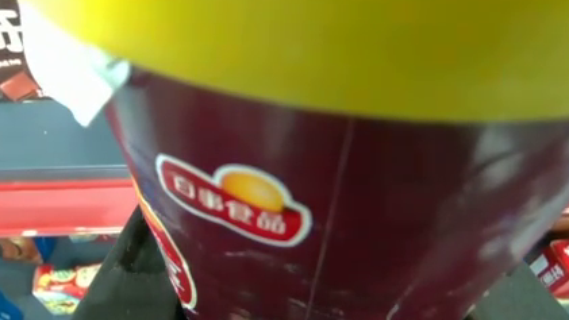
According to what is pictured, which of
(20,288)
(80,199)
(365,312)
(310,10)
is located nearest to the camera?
(310,10)

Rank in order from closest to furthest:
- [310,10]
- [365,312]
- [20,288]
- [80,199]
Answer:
[310,10]
[365,312]
[80,199]
[20,288]

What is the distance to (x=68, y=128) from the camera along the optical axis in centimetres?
32.1

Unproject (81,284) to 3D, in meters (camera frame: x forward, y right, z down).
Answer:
(0.581, -0.268, 0.164)

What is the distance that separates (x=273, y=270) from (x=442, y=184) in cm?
2.4

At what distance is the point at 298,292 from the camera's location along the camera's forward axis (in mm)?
59

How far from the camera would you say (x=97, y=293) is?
77 millimetres

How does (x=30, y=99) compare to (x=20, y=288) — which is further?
(x=20, y=288)

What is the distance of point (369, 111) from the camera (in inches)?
1.49

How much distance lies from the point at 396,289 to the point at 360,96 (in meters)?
0.031

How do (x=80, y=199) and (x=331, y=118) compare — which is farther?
(x=80, y=199)

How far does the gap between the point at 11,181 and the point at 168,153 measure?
0.300 meters

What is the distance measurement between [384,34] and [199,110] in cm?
1.7

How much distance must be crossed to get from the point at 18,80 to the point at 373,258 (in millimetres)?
339

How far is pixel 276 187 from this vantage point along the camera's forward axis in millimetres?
45

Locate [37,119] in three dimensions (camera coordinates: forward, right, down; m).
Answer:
(0.324, -0.183, -0.030)

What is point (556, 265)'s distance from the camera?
66.6cm

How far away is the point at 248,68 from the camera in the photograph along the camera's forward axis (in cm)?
3.7

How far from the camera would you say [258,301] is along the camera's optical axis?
6.2 centimetres

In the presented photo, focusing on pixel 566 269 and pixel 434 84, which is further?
pixel 566 269

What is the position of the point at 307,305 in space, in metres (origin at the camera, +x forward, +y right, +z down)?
(0.061, 0.003, 0.020)

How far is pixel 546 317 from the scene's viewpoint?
7.5cm
